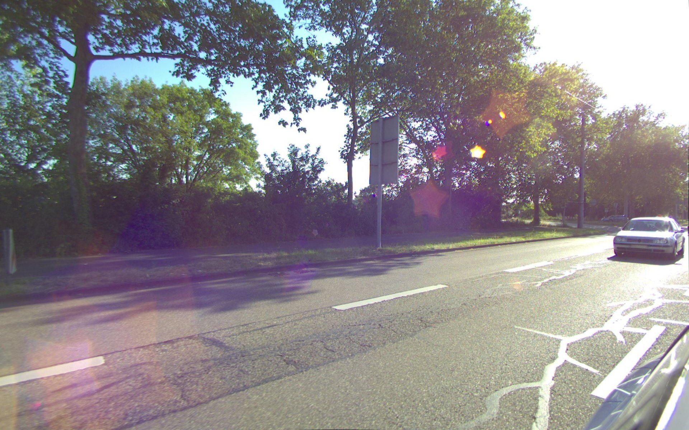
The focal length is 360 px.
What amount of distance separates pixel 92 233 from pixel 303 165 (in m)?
11.9

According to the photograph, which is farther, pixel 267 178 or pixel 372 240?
pixel 267 178

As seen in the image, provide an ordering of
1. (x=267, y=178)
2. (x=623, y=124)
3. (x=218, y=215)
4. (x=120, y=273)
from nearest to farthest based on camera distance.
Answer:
1. (x=120, y=273)
2. (x=218, y=215)
3. (x=267, y=178)
4. (x=623, y=124)

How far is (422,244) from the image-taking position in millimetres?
14149

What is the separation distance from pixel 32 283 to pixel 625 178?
205 ft

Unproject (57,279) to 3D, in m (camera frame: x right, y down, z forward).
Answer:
(-5.40, 1.26, 6.80)

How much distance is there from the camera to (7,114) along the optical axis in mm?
14454

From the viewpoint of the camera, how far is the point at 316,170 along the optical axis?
68.6 feet

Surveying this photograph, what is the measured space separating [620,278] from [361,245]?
8.08 m

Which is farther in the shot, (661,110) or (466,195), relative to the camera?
(661,110)

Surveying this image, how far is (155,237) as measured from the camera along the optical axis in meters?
11.7

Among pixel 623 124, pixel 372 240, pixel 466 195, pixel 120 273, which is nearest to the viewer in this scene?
pixel 120 273

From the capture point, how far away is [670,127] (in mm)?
50048

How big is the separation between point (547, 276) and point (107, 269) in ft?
32.8

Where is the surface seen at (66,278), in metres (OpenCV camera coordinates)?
(-5.34, 1.27, 6.96)

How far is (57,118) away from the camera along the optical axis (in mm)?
10415

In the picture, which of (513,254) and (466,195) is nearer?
(513,254)

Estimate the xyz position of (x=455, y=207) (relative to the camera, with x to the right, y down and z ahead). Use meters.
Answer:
(9.43, -0.25, 29.15)

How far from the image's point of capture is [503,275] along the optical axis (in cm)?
847

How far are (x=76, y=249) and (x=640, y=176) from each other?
61140mm

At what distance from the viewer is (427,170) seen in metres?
29.3

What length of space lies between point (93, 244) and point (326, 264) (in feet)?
22.6

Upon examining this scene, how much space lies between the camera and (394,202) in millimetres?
30032
